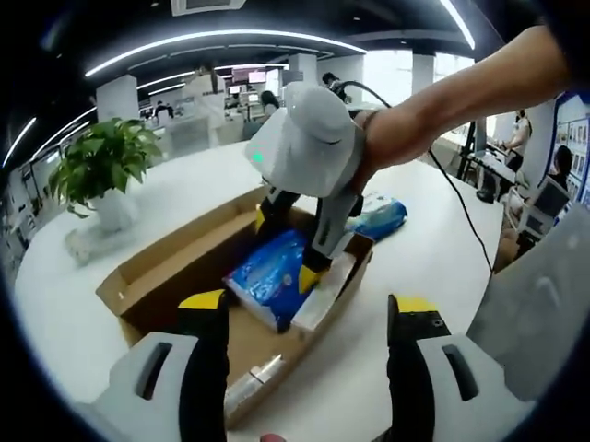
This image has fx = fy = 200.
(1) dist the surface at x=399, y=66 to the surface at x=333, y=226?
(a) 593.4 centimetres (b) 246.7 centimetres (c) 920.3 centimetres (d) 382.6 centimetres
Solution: a
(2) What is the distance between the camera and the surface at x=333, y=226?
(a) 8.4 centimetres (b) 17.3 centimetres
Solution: b
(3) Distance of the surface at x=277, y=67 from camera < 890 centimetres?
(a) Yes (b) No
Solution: a
